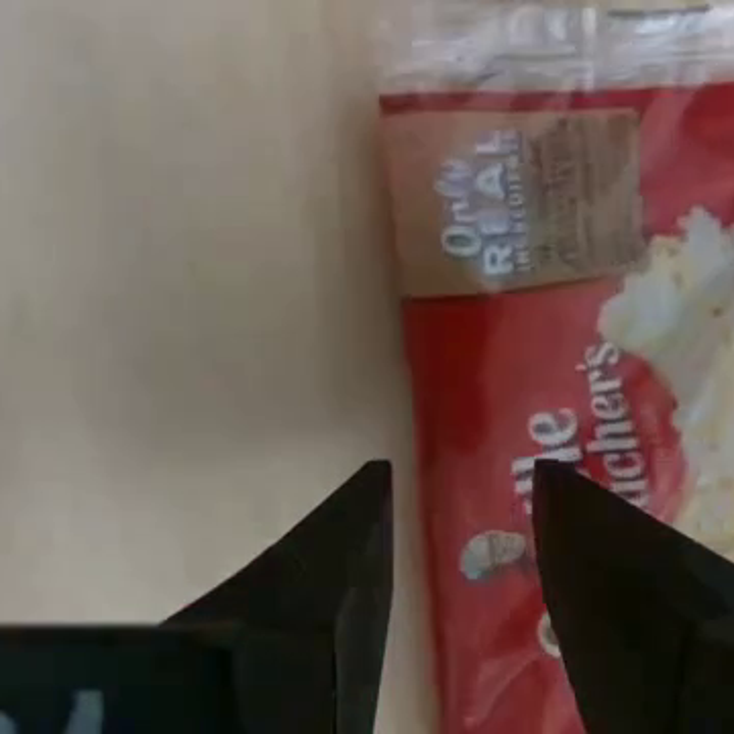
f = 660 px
- Which way should I jog the tool to line it up with the glossy red popcorn bag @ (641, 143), left or right?
- right
- Along the hand's up/down axis, how far is the glossy red popcorn bag from the gripper's pointing line? Give it in cm.
- 5.2 centimeters up
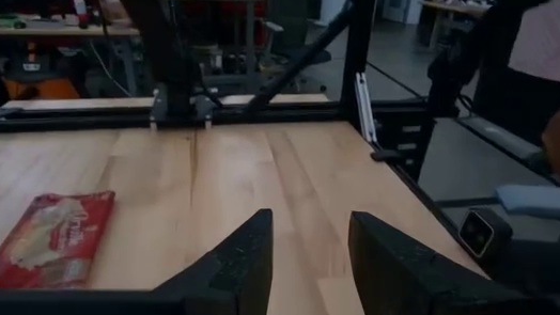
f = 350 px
- Which way should I jog the tool to line it up with the red bag @ (43, 256), left or right?
- left
- Along the hand's up/down axis, how far is the red bag @ (43, 256) from the gripper's pointing line? Give it in cm.
- 16.4 centimeters down
